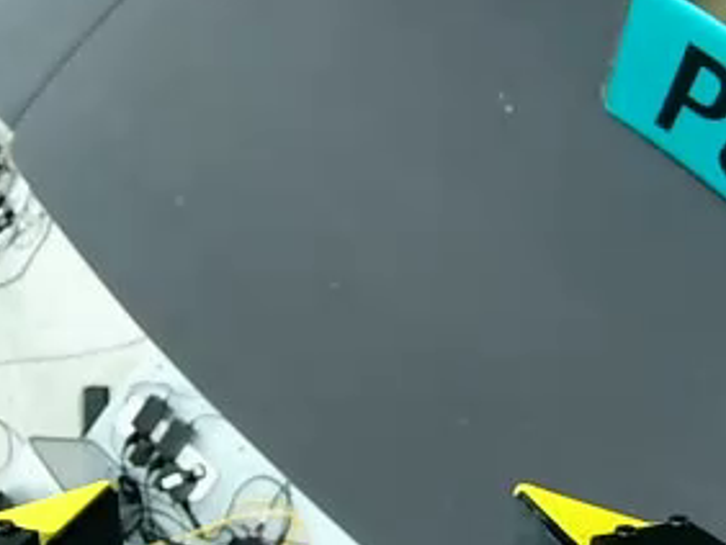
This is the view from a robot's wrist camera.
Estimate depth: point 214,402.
Somewhere near 42.9 cm.
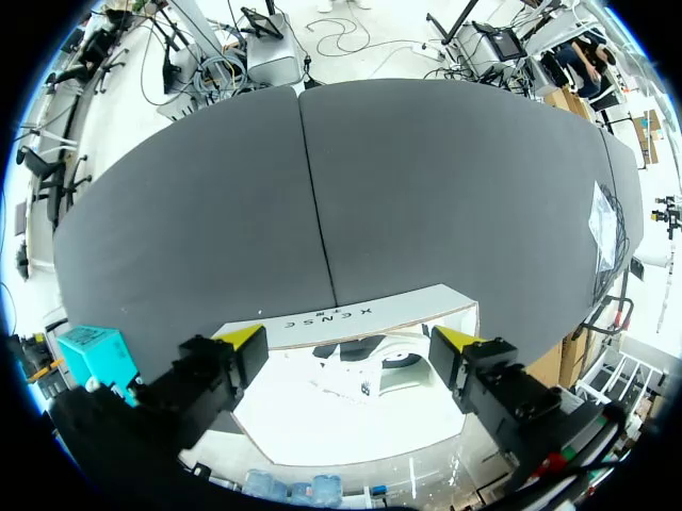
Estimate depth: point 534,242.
Somewhere near 35.1 cm.
